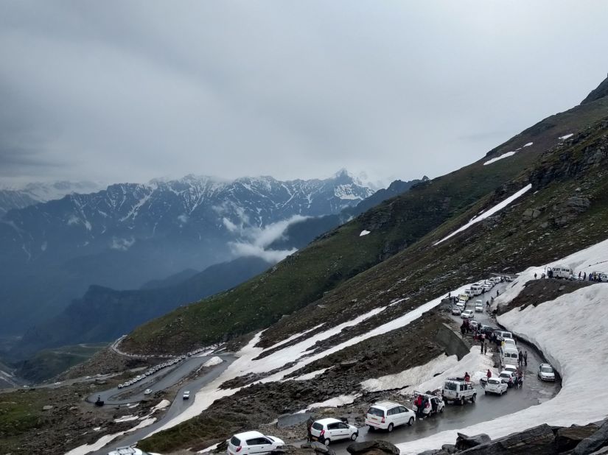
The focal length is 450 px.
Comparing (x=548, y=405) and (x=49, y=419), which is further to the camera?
(x=49, y=419)

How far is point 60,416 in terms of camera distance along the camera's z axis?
221ft

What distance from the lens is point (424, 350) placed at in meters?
38.2

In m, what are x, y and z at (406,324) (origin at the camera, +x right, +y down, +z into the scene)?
(11.37, 10.76, 49.62)

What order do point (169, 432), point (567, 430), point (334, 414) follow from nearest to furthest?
point (567, 430)
point (334, 414)
point (169, 432)

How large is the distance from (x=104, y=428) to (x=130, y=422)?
3614 millimetres

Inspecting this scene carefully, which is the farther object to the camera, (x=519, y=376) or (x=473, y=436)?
(x=519, y=376)

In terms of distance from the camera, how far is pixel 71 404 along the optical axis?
7225 cm

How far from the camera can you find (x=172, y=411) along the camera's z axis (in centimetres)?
5422

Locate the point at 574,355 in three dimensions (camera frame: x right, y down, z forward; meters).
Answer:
(17.17, 8.17, 28.39)

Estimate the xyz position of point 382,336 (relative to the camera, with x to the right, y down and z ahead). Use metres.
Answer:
(8.28, 11.60, 47.38)

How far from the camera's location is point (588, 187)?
244ft

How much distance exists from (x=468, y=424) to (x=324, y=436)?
7.75m

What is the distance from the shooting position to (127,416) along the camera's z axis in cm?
5869

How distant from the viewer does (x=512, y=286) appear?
169 feet

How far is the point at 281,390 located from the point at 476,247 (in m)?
49.9

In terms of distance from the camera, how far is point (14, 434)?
61.4m

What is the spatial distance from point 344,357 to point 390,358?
6871 millimetres

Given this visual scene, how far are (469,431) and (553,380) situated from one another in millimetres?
11028

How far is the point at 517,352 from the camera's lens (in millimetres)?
33156

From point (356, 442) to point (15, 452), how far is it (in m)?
50.3

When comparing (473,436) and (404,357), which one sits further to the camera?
(404,357)

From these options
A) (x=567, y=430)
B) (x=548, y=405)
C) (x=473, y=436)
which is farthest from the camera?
(x=548, y=405)
